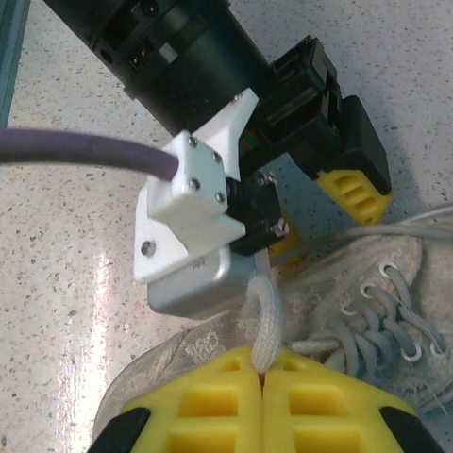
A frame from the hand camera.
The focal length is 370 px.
hand lateral shift for the shoe ... Right 7.6 centimetres
